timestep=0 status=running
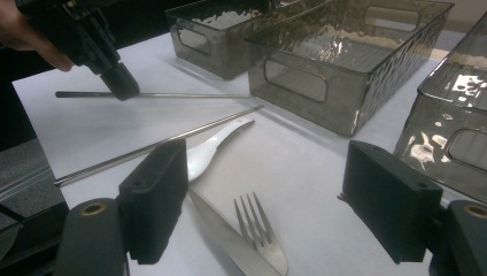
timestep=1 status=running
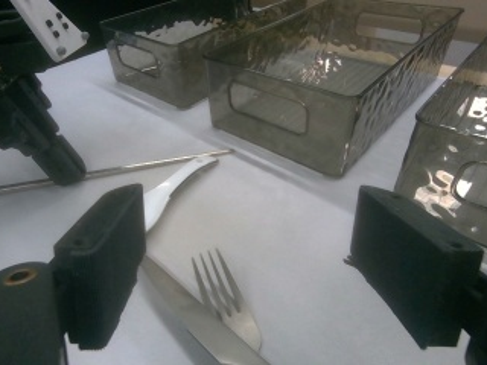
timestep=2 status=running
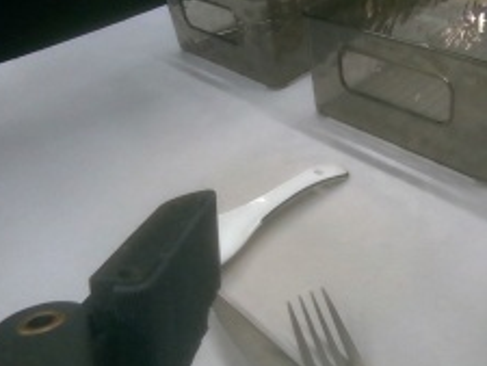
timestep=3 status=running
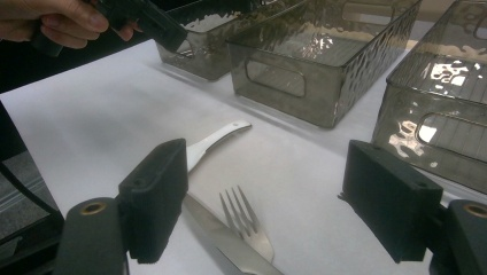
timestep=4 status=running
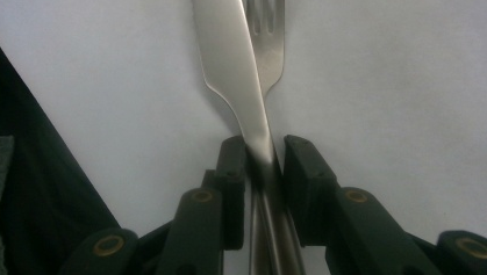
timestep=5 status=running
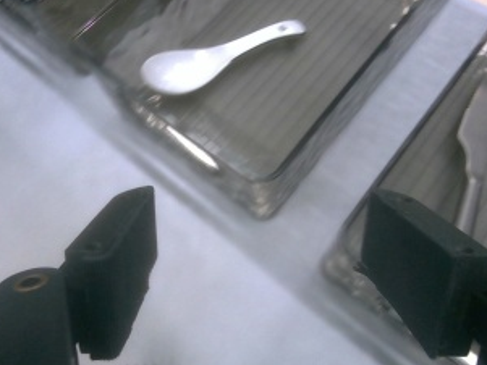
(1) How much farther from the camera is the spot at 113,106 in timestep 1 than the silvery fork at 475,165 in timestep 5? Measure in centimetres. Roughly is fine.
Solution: 15
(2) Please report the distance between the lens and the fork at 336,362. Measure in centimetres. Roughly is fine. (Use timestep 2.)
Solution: 20
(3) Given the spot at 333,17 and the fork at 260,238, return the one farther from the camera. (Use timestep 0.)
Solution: spot at 333,17
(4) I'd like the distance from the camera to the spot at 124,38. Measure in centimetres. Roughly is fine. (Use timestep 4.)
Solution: 12
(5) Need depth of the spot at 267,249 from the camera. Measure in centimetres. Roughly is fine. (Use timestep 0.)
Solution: 18
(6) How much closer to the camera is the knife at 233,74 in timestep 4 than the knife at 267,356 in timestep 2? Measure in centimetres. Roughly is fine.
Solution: 10
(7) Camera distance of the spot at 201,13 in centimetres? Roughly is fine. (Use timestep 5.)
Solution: 29
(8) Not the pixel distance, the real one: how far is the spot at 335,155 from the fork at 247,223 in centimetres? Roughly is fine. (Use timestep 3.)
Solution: 11
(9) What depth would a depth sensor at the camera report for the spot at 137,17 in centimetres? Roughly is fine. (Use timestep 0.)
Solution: 101
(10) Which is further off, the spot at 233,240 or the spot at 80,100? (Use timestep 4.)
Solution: spot at 80,100
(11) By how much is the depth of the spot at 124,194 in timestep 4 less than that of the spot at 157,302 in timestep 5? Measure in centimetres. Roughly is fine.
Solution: 11
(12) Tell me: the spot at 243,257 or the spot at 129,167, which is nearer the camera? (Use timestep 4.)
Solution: spot at 243,257
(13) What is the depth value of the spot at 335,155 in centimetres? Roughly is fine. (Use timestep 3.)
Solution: 25
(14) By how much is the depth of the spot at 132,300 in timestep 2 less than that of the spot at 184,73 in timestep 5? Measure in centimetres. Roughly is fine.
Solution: 19
